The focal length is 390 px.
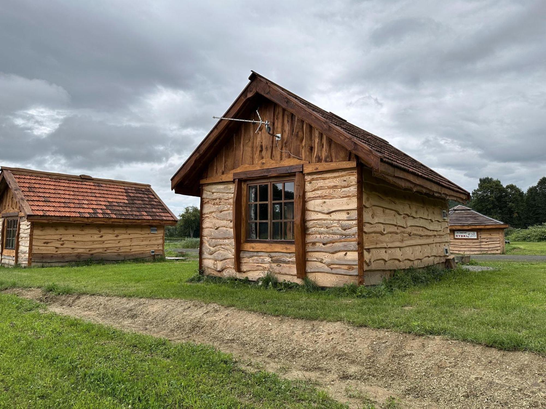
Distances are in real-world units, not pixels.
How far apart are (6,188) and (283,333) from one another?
18.6 metres

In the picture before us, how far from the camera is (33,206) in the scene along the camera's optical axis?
15.9 metres

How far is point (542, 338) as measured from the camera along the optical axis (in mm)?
4492

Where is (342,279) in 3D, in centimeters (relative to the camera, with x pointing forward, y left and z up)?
(805, -142, -154)

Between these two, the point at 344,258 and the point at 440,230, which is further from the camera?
the point at 440,230

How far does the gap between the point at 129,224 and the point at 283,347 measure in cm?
1536

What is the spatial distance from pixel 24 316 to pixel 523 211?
6421cm

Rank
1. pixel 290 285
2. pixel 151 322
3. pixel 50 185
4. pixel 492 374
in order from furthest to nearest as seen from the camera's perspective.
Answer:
pixel 50 185 > pixel 290 285 > pixel 151 322 > pixel 492 374

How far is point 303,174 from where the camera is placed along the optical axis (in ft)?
28.7

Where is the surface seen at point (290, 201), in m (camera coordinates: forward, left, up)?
(8.96, -0.40, 0.07)

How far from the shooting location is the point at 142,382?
4113 millimetres

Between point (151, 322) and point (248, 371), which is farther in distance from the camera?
point (151, 322)

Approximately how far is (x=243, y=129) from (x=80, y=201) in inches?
451

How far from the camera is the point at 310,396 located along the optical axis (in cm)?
380

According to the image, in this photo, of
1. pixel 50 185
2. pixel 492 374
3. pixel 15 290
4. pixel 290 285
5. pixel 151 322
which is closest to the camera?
pixel 492 374

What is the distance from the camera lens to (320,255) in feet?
27.6

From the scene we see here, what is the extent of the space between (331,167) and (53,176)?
51.7 ft

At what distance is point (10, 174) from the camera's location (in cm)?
1725

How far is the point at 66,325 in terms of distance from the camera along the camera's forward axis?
659 centimetres

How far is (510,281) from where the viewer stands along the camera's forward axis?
9172mm

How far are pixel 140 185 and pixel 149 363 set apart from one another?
1867 cm

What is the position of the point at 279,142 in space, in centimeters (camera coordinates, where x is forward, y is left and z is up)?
(928, -16, 147)

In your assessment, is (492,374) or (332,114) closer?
(492,374)
